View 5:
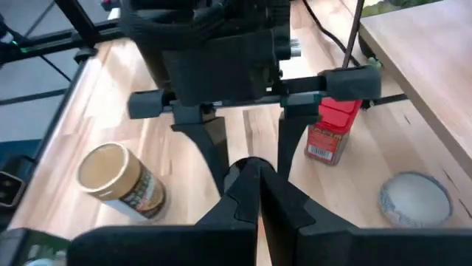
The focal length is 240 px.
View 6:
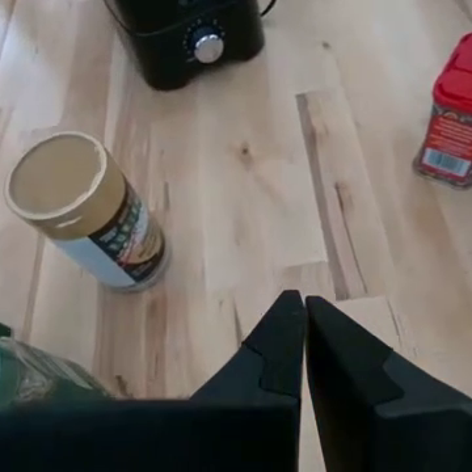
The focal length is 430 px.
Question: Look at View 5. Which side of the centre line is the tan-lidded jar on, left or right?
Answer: Left.

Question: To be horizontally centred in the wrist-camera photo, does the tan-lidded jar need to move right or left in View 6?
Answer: Right.

